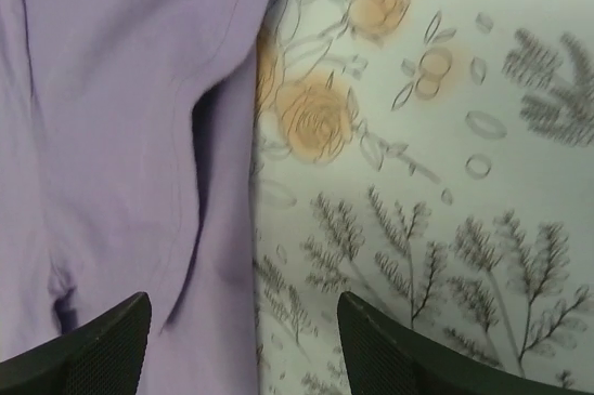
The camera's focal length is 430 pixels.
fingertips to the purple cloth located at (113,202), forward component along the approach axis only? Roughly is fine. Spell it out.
Three inches

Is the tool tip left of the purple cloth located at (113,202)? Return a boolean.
False

